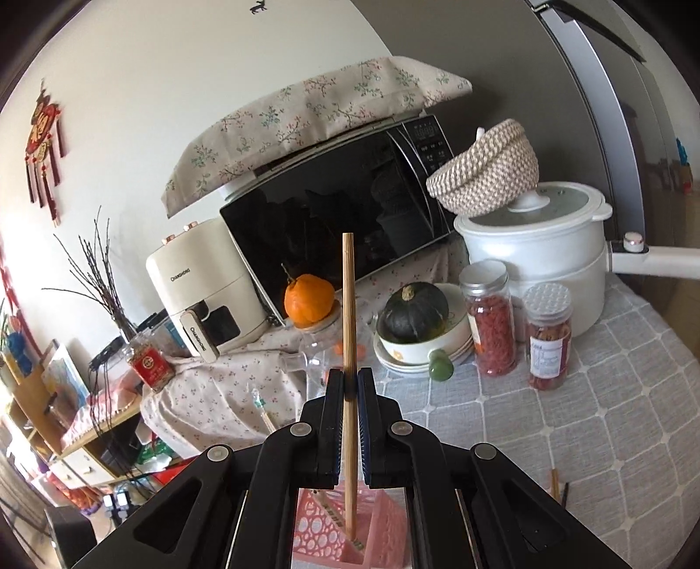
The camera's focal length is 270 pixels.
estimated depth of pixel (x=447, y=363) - 297 mm
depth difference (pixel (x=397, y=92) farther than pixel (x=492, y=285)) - 103 mm
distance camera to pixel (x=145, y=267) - 674 mm
